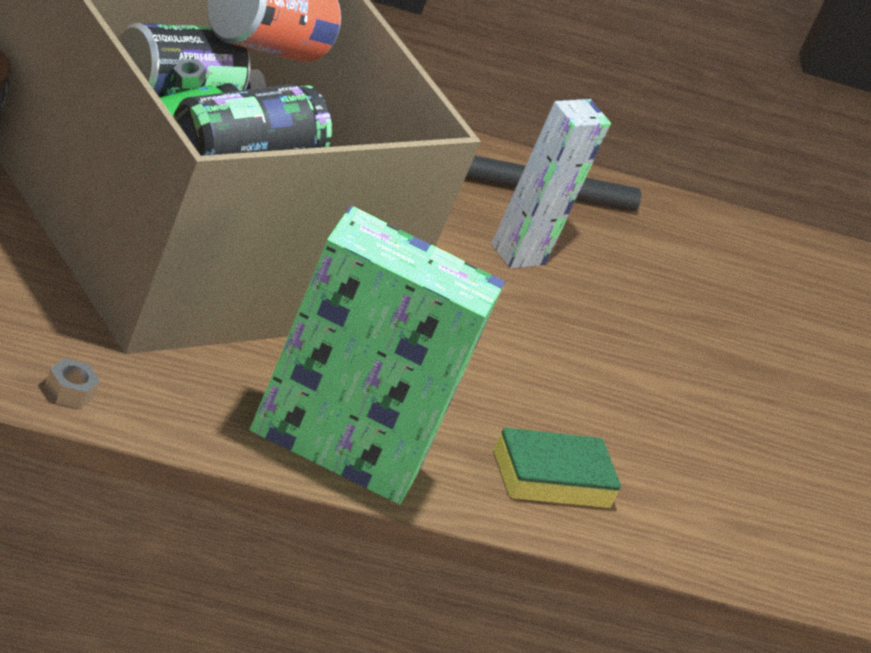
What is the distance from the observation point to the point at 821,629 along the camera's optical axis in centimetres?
297.0

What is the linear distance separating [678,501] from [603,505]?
0.285ft

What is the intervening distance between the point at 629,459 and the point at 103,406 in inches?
20.09

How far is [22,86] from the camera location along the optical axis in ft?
9.98

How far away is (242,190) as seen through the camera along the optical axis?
9.388ft

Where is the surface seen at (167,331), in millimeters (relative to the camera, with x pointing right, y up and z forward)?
(-238, -4, 2940)

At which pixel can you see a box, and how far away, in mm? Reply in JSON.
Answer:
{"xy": [375, 354], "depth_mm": 2826}

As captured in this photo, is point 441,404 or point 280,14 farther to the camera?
point 280,14

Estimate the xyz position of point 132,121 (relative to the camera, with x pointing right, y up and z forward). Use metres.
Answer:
(-0.265, 0.179, 2.887)

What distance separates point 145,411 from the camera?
2.88m

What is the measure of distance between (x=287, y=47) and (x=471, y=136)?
0.666 feet

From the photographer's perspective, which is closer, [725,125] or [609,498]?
[609,498]

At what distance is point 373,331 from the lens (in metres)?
2.81

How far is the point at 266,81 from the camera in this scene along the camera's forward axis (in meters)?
3.25

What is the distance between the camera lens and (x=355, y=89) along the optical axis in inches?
122.88

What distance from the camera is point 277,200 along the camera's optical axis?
289.3cm

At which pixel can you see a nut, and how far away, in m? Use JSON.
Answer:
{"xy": [71, 383], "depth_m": 2.843}

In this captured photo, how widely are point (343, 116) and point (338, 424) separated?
39.0 cm
